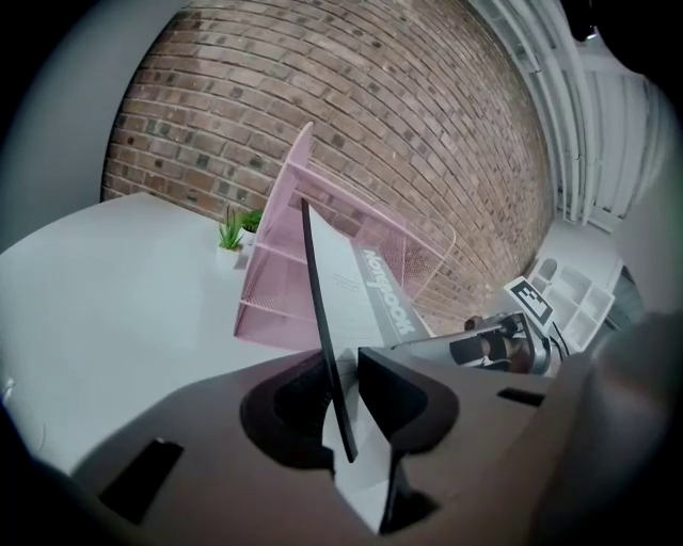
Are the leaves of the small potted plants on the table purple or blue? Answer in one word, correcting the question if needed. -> Green
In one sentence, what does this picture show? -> A gripper holds a notebook at a pink mesh organizer on a white table, with small green plants nearby and a brick wall behind.
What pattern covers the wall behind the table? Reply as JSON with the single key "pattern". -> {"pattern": "brick"}
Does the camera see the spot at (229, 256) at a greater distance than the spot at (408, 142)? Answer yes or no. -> no
